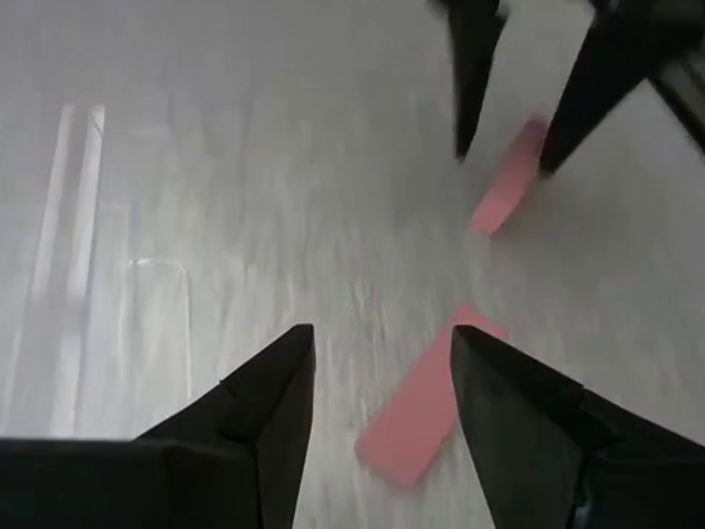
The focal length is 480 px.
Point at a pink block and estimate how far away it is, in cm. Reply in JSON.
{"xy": [517, 173], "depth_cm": 24.4}
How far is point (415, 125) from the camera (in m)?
0.280
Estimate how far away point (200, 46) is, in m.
0.287
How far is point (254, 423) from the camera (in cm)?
6.4
